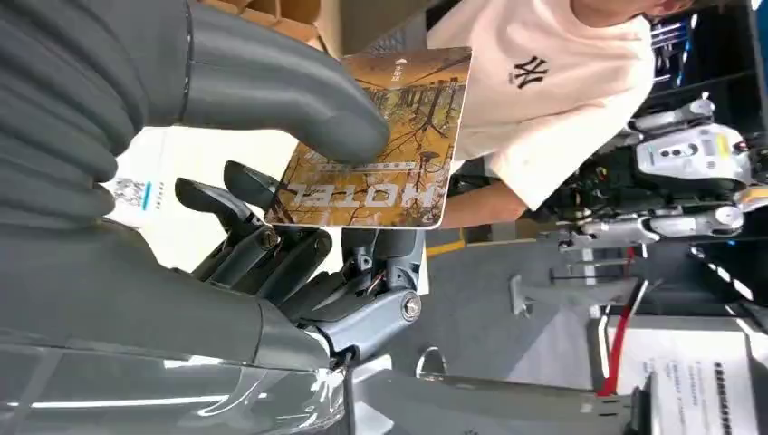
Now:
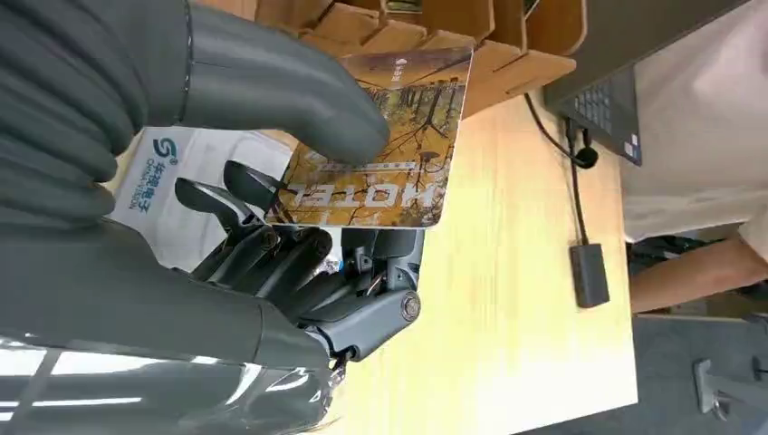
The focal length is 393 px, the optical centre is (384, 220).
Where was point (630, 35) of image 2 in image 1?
[396, 10]
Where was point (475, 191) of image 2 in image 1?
[283, 135]
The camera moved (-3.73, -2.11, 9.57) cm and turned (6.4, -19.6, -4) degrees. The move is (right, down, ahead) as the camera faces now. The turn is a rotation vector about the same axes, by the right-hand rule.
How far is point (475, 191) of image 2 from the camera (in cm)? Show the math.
In image 1: (283, 135)
Lens distortion: small
With the camera's turn undone = (283, 135) rotated by (-6.4, 19.6, 4) degrees = (425, 180)
Shift in x = 425 - 475 = -50 px
Pixels from centre = 425 - 384 = 41 px
Depth = (focal length * move right - pixels from centre * move ahead) / shift = (393 * (-3.73) - 41 * 9.57) / (-50) = (-1465.89 - 392.37) / (-50) = -1858.26 / (-50) = 37.2 cm
